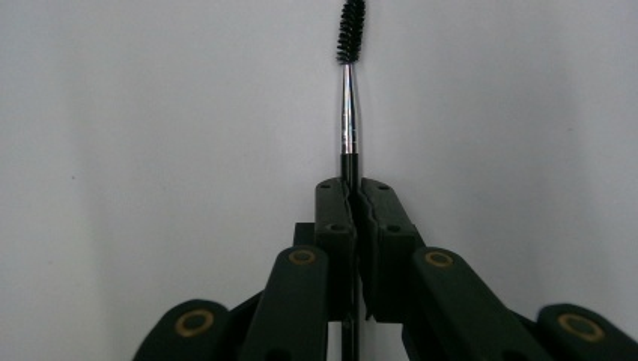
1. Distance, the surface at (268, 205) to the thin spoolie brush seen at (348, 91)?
Approximately 4.7 centimeters.
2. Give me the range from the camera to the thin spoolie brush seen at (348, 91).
Approximately 10.9 centimeters.
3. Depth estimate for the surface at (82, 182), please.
Approximately 11.3 centimeters.
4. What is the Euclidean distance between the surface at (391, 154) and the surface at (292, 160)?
Approximately 3.3 centimeters.
